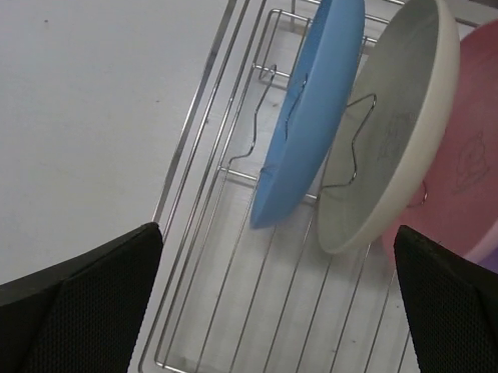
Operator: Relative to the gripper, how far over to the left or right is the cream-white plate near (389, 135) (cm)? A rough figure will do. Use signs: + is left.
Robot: -8
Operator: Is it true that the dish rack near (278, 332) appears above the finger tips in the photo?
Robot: No.
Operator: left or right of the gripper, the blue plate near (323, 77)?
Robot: right
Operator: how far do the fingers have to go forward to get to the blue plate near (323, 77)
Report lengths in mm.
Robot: 100
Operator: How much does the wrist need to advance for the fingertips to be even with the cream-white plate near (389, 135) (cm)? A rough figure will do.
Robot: 14
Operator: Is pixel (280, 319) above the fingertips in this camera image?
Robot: No.
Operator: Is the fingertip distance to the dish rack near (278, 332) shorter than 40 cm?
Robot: Yes.
